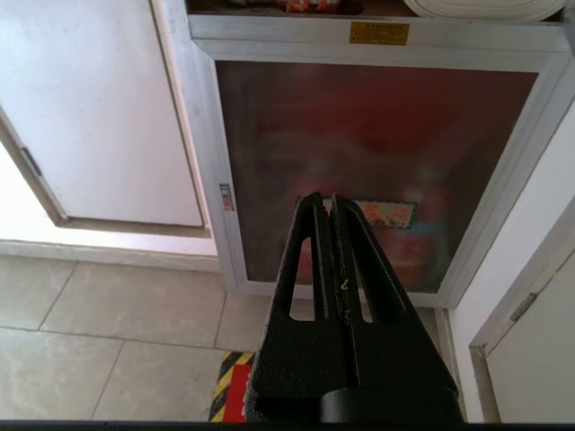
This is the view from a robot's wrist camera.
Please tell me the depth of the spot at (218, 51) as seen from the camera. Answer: The distance from the camera to the spot at (218, 51) comes out to 67.8 centimetres.
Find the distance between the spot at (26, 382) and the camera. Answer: From the lens, the spot at (26, 382) is about 118.4 centimetres away.
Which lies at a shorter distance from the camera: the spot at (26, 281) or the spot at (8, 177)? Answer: The spot at (26, 281) and the spot at (8, 177) differ in depth, and the closer of them is the spot at (8, 177).
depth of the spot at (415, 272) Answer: Measured from the camera, the spot at (415, 272) is 107.2 centimetres away.
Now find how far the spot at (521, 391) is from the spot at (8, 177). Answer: Taking depth into account, the spot at (8, 177) and the spot at (521, 391) are 151.8 centimetres apart.
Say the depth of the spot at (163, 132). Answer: The camera sees the spot at (163, 132) at a depth of 107.8 centimetres.
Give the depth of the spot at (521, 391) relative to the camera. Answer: Judging by eye, the spot at (521, 391) is 82.6 centimetres from the camera.
